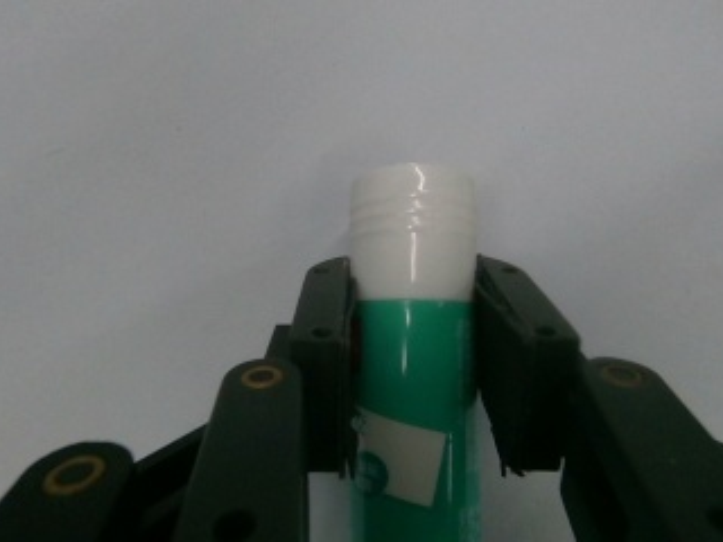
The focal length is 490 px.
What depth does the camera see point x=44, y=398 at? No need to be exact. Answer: 5 in.
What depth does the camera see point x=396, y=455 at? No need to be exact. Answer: 3 in.
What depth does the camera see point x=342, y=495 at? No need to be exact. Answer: 4 in.
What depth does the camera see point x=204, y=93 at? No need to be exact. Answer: 5 in.
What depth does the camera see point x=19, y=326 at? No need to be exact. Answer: 5 in.
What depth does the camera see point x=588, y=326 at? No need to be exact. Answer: 5 in.
